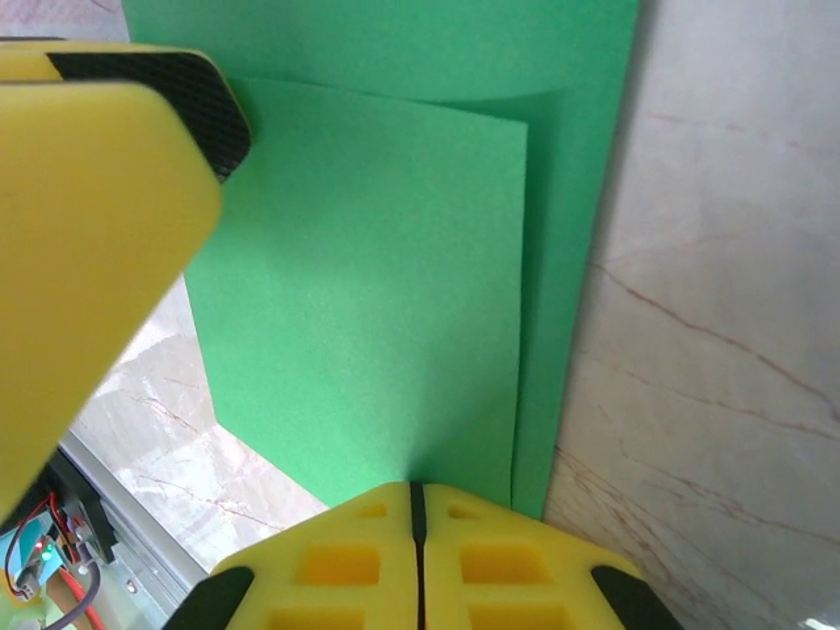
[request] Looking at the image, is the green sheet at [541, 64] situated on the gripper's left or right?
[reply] Confirmed: right.
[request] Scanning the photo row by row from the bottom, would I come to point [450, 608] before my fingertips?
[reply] Yes.
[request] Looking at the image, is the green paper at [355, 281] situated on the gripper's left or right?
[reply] Confirmed: left.
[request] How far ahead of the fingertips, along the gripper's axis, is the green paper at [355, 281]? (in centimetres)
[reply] About 0.7 centimetres, forward only.
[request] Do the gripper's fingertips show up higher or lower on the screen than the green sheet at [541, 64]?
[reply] The gripper's fingertips are lower in the frame.
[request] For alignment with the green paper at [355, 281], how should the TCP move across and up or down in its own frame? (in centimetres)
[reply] Shift 1.1 centimetres to the left and 4.2 centimetres up.
